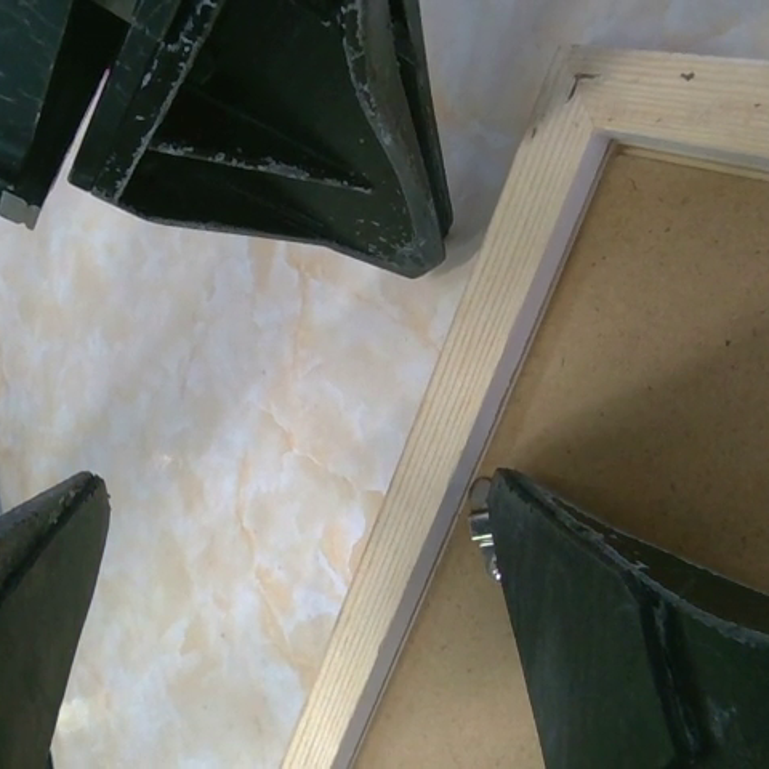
Operator: how far is the hand from the brown backing board at pixel (752, 407) at the finger tips
Robot: 8.7 centimeters
